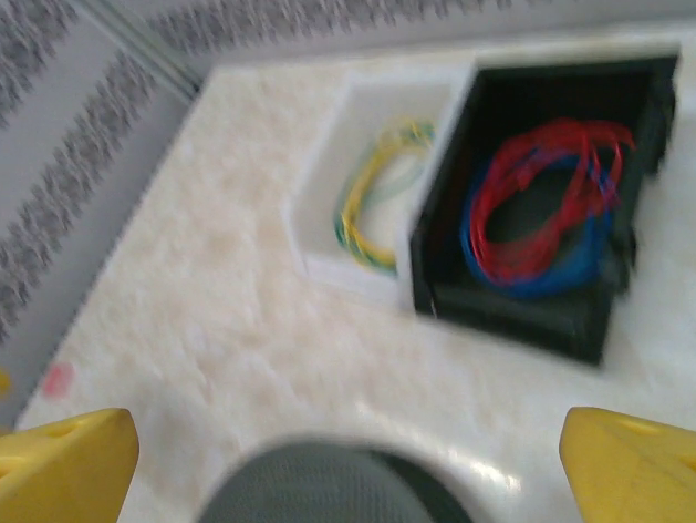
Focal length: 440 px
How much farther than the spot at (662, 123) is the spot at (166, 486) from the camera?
17.3 cm.
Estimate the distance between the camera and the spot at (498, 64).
30.3 cm.
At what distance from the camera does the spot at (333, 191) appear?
38.2 cm.
